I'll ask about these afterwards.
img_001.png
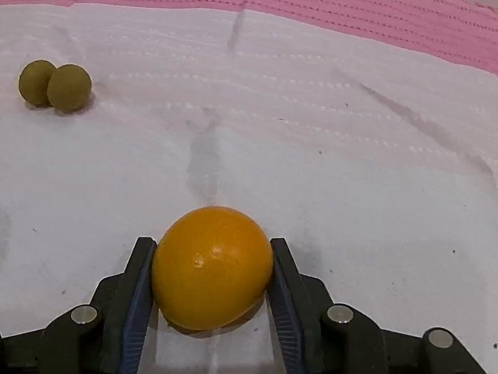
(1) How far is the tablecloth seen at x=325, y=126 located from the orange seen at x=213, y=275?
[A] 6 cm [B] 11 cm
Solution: B
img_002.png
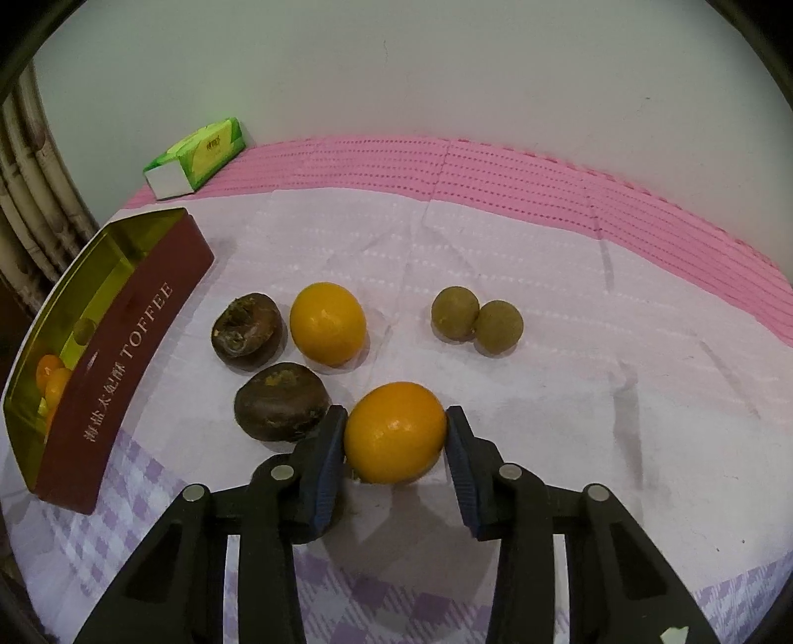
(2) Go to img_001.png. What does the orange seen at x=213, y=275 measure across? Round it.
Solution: 4 cm
